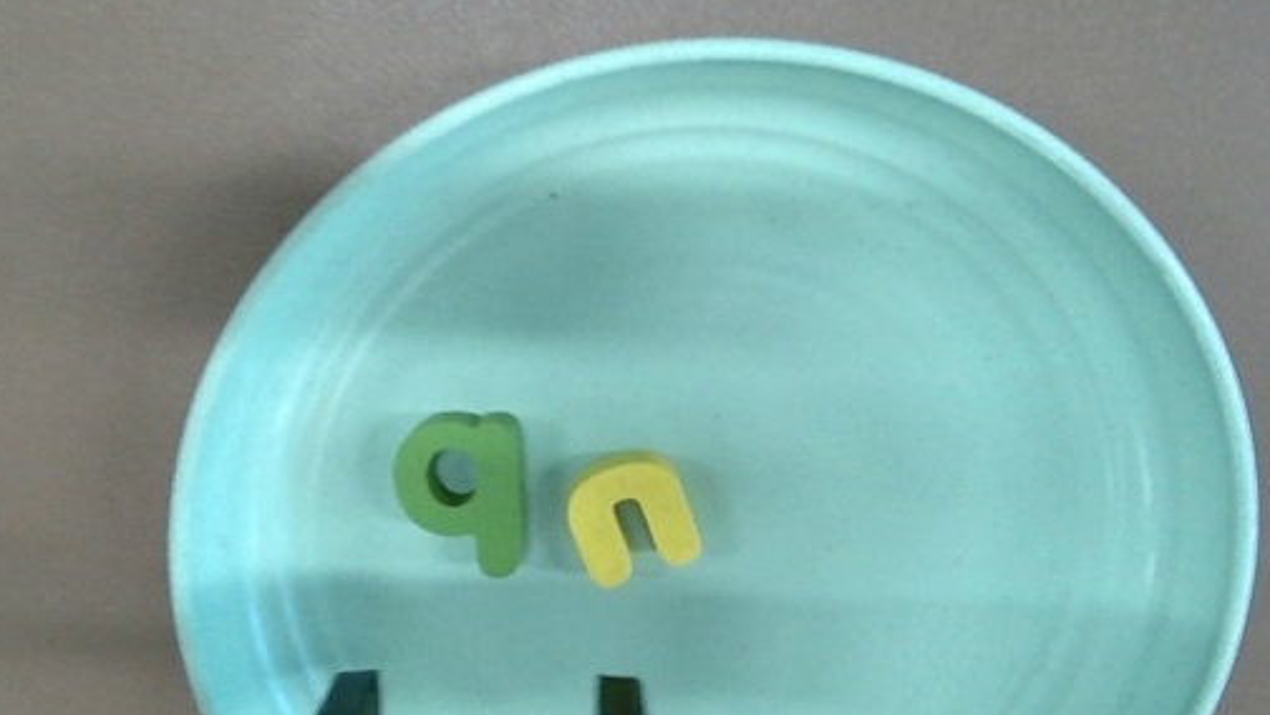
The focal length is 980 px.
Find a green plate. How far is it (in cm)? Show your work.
Position in the image: (1001, 278)
Endpoints: (173, 565), (1251, 433)
Size in the image = sqrt((1251 - 173)^2 + (565 - 433)^2) = 1086 px
Actual size ≈ 19.3 cm
Depth = focal length * actual size / size in the image = 980 * 19.3 / 1086 = 17.4 cm
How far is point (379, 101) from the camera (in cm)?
18.1
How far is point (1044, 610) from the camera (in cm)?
19.7
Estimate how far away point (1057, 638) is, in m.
0.20
